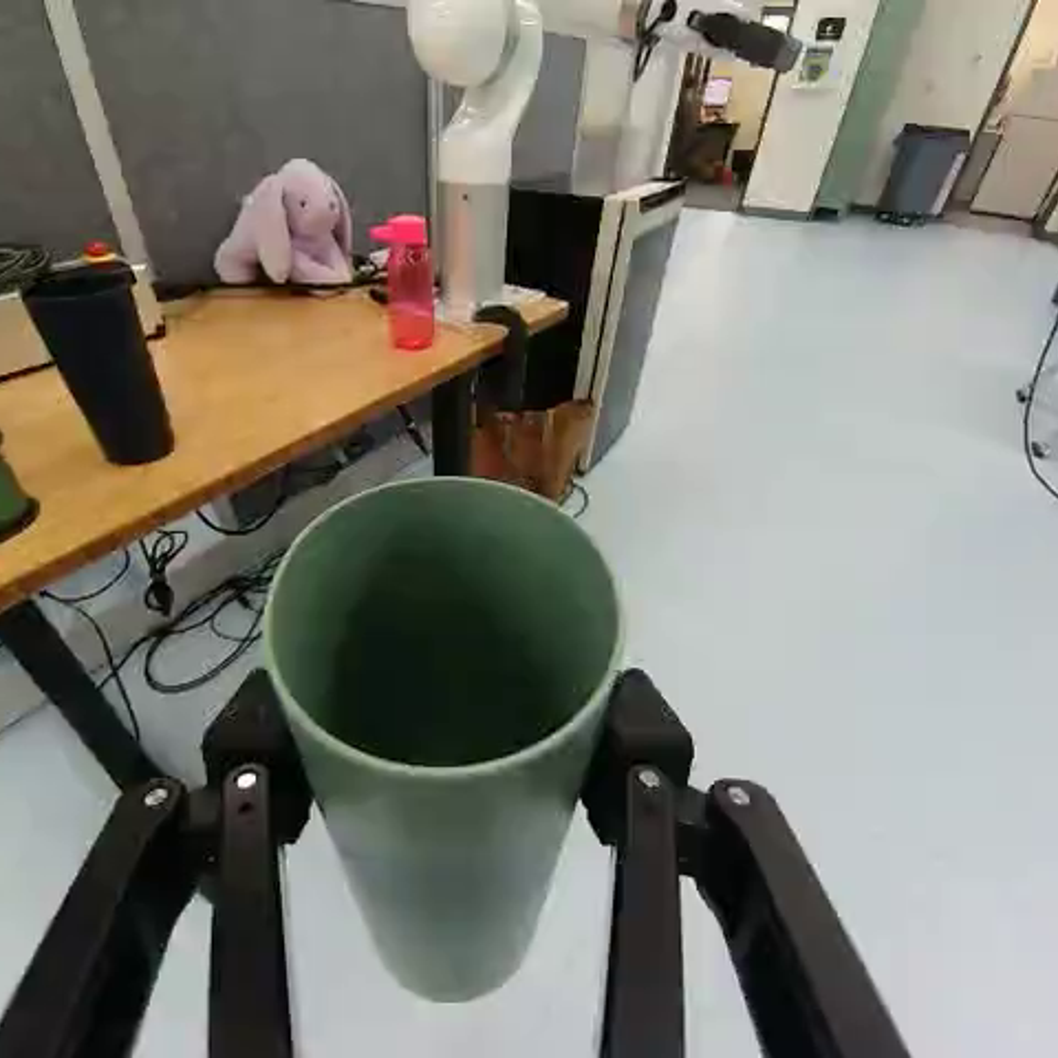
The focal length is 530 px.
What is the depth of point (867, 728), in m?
1.060
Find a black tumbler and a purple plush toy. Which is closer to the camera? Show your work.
Black tumbler: at (100, 364), depth ≈ 48.1 cm
Purple plush toy: at (287, 225), depth ≈ 92.1 cm
Comparison: 48.1 < 92.1
Closer to the camera: black tumbler
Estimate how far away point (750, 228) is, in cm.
536.1
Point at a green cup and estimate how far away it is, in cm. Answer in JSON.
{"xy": [446, 858], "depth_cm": 10.9}
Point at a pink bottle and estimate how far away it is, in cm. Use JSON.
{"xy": [408, 289], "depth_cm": 75.0}
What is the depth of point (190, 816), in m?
0.120
